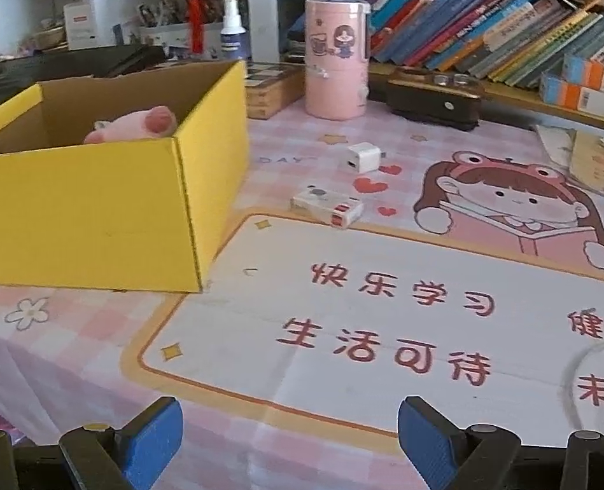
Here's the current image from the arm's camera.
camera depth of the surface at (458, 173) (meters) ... 0.486
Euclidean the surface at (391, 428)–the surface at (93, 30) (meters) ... 0.969
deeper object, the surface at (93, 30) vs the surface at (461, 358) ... surface at (93, 30)
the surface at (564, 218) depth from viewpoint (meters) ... 0.416
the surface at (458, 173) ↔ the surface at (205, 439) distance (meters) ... 0.377
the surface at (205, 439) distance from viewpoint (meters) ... 0.239
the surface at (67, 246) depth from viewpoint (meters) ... 0.307
